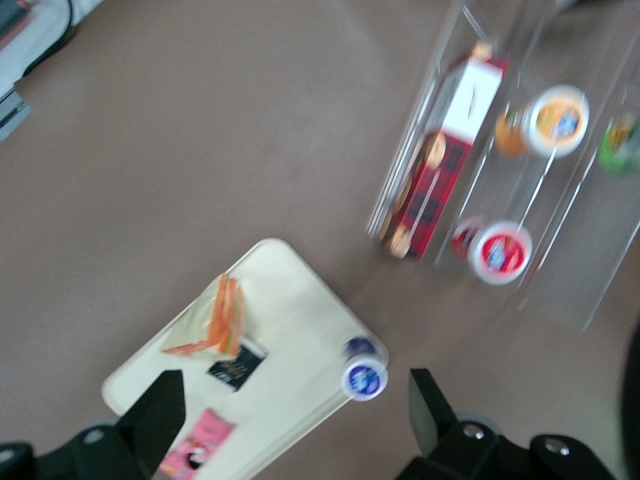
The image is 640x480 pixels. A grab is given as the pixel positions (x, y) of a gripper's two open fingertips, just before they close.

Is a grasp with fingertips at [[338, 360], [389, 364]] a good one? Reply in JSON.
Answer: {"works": true}

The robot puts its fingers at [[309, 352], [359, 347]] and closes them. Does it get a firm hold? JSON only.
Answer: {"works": false, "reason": "finger_hits_object"}

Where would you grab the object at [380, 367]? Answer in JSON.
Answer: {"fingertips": [[334, 372], [392, 364]]}

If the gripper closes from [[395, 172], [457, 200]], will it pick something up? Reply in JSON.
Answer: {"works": false, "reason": "blocked"}

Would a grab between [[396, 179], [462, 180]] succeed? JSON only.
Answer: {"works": true}

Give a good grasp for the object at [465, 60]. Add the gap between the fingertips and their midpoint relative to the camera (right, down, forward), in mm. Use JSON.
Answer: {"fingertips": [[408, 139], [468, 177]], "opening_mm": 83, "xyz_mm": [132, -95, 444]}

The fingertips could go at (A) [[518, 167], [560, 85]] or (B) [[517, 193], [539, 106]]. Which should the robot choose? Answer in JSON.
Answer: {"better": "A", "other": "finger_hits_object"}

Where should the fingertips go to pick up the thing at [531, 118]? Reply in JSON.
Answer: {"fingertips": [[533, 86], [547, 166]]}

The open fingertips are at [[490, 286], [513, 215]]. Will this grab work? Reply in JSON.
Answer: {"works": true}

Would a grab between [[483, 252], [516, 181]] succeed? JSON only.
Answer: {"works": false, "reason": "finger_hits_object"}

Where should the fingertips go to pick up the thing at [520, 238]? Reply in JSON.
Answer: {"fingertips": [[473, 282], [508, 213]]}

